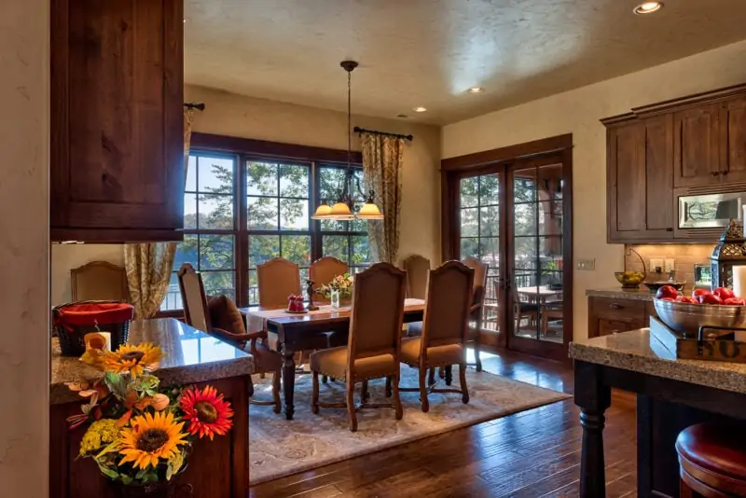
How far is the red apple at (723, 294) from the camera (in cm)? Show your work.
Edge pixels: (711, 294), (735, 294)
Real size: about 7.2 cm
Apparent size = 735 - 711 = 24 px
Focal length: about 520 px
Distance from the camera = focal length * real size / apparent size = 520 * 7.2 / 24 = 156.0 cm
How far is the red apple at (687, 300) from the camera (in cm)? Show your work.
Edge pixels: (676, 298), (700, 302)
Real size: about 7.6 cm
Apparent size = sqrt((700 - 676)^2 + (302 - 298)^2) = 24 px
Distance from the camera = focal length * real size / apparent size = 520 * 7.6 / 24 = 164.7 cm
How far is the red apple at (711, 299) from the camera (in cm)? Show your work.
Edge pixels: (700, 299), (722, 301)
Real size: about 6.7 cm
Apparent size = sqrt((722 - 700)^2 + (301 - 299)^2) = 22 px
Distance from the camera = focal length * real size / apparent size = 520 * 6.7 / 22 = 158.4 cm
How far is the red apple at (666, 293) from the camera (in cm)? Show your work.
Edge pixels: (656, 293), (679, 294)
Real size: about 7.5 cm
Apparent size = sqrt((679 - 656)^2 + (294 - 293)^2) = 23 px
Distance from the camera = focal length * real size / apparent size = 520 * 7.5 / 23 = 169.6 cm
